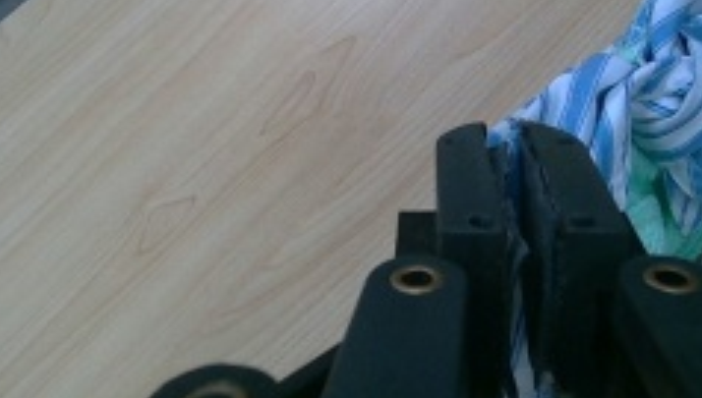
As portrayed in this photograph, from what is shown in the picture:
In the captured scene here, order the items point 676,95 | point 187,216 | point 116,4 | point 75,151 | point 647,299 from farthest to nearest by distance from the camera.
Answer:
point 116,4 → point 75,151 → point 187,216 → point 676,95 → point 647,299

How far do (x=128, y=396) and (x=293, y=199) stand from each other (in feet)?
0.30

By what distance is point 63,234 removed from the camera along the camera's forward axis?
0.958 ft

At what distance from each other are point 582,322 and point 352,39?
232mm

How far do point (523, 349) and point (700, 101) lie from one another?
7.5 centimetres

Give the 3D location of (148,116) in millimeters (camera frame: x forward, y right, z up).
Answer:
(307, -91, 39)

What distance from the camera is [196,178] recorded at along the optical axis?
11.13 inches

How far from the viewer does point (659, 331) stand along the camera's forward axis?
6.0 centimetres

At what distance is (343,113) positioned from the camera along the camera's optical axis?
27.3cm

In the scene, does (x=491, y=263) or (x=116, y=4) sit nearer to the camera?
(x=491, y=263)

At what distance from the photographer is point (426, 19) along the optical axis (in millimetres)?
281

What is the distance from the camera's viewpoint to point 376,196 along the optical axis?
0.828 feet

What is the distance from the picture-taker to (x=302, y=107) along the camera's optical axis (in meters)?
0.28

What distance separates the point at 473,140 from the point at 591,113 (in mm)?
24

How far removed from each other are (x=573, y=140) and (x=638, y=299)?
33mm

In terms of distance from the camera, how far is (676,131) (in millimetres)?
126

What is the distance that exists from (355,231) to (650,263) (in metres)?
0.18

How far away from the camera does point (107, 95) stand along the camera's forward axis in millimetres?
320

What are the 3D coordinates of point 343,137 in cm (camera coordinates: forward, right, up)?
(26.9, -0.2, 2.6)

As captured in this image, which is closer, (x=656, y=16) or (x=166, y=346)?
(x=656, y=16)

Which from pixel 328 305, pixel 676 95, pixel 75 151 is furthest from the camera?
pixel 75 151

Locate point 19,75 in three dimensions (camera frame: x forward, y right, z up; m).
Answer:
(0.347, -0.168, 0.064)

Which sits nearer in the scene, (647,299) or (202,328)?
(647,299)
